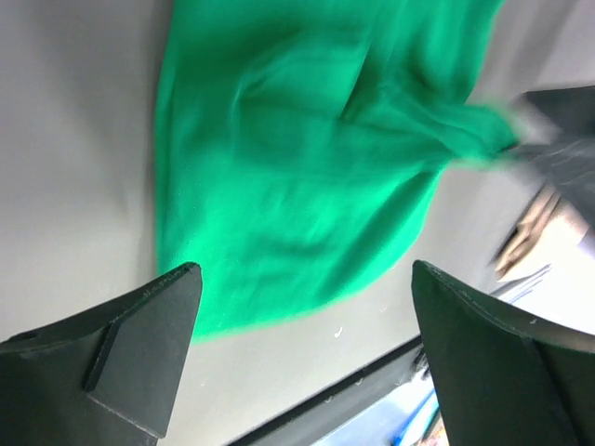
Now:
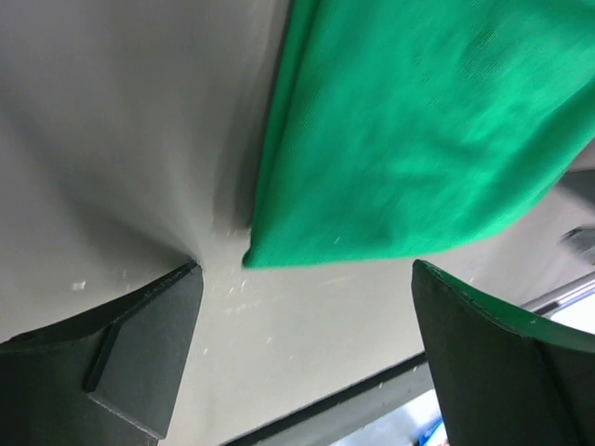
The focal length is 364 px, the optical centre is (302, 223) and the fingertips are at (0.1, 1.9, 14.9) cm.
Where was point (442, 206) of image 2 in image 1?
[299, 288]
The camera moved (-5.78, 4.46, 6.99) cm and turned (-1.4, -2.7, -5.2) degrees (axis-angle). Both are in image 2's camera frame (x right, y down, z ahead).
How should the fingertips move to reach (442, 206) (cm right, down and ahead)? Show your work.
In image 1: (299, 288)
Lens distortion: small
With the camera's turn undone = (299, 288) rotated by (1.4, 2.7, 5.2) degrees = (311, 279)
Shift in x = 311 - 442 = -131 px
Pixels from centre = 311 - 302 = 9 px
Depth = (focal length * move right - pixels from centre * move ahead) / shift = (364 * (-5.78) - 9 * 6.99) / (-131) = (-2103.92 - 62.91) / (-131) = -2166.83 / (-131) = 16.5 cm
Right of the camera = (x - centre x) * depth / focal length = (442 - 302) * 16.5 / 364 = 6.3 cm
Down from the camera = (y - centre y) * depth / focal length = (206 - 223) * 16.5 / 364 = -0.8 cm
From the fingertips = (right, down, depth) - fingertips = (6.3, -0.8, 16.5) - (0.1, 1.9, 14.9) = (6.2, -2.7, 1.6) cm
Between the fingers? no
